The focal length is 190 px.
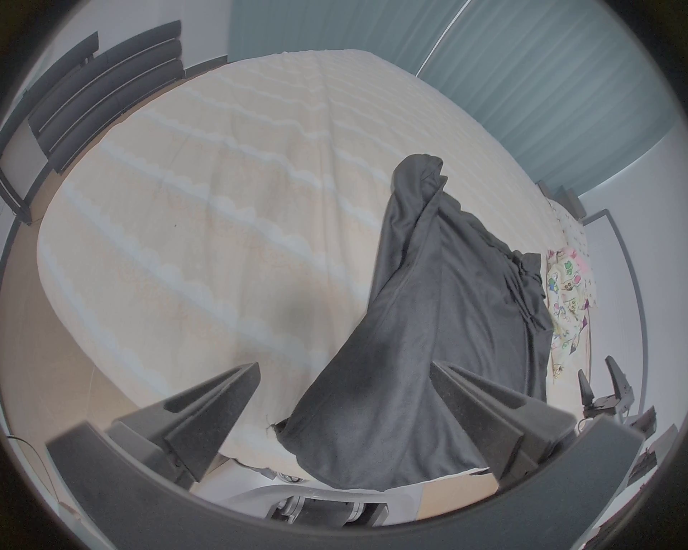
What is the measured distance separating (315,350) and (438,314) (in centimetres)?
12.8

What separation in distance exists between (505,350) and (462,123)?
2.656ft

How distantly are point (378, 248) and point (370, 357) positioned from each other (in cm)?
10.1

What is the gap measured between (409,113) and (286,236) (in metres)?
0.454

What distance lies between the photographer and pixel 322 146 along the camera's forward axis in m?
0.203

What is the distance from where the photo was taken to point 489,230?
11.14 inches

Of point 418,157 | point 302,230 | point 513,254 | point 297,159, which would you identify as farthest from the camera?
point 513,254

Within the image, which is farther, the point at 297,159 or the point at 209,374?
the point at 297,159

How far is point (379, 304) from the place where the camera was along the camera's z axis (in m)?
0.158

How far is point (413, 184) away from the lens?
0.222 metres

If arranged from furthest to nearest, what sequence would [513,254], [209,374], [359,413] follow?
[513,254] → [359,413] → [209,374]

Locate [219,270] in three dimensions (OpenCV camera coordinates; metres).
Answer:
(-0.095, -0.003, 0.128)

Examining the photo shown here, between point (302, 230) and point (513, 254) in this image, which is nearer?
point (302, 230)

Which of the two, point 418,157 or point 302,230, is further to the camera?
point 418,157

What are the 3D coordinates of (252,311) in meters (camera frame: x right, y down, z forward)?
(-0.066, 0.027, 0.127)

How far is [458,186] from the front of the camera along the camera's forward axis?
0.288 meters

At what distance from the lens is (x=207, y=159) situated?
15.1 centimetres

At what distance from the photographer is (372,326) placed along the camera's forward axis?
150mm

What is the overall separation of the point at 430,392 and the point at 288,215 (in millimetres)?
215

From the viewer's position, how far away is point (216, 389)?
0.192ft

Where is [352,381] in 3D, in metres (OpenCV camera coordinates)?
(0.008, 0.083, 0.132)

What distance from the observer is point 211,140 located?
0.159 metres

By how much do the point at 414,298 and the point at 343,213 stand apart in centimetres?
10.7
